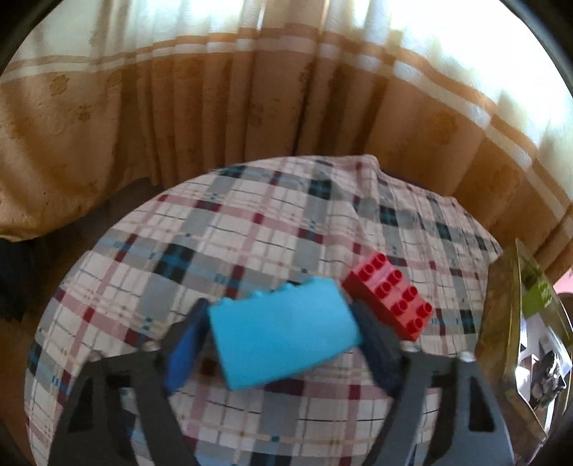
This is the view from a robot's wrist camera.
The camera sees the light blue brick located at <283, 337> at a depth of 87 mm.
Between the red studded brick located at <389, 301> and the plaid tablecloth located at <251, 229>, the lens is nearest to the red studded brick.
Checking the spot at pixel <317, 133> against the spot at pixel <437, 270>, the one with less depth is the spot at pixel <437, 270>.
